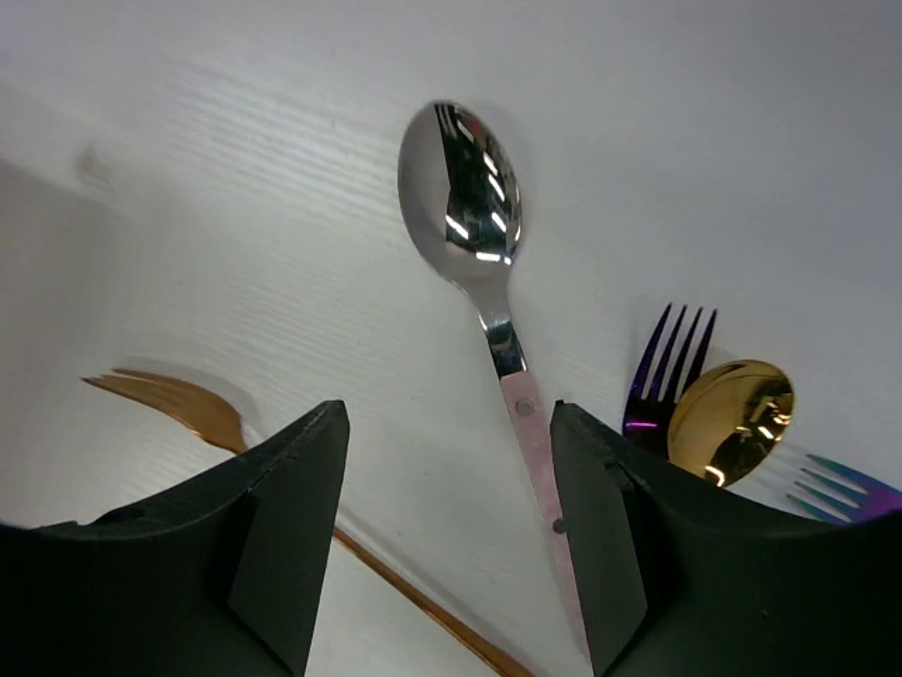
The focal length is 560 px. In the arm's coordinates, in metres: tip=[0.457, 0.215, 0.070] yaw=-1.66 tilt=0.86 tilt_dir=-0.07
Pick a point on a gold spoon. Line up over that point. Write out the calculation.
Gold spoon: pixel (730, 419)
Where the gripper would land: (452, 390)
Gap right in the image ≈ 0.099 m
Gap up in the image ≈ -0.009 m
Image right, in the arm's axes = (cos(yaw), sin(yaw)) = (cos(-1.66), sin(-1.66)) = (-0.089, -0.996)
Image up, in the arm's axes = (-sin(yaw), cos(yaw)) = (0.996, -0.089)
Move = gap right × image right + gap up × image up = 0.099 × (-0.089, -0.996) + (-0.009) × (0.996, -0.089) = (-0.018, -0.098) m
New position = tip + move = (0.457, 0.215) + (-0.018, -0.098) = (0.439, 0.117) m
Distance to move = √((-0.018)² + (-0.098)²) = 0.100 m
Lined up already (within 0.02 m)? 0.100 ≥ 0.02, so no
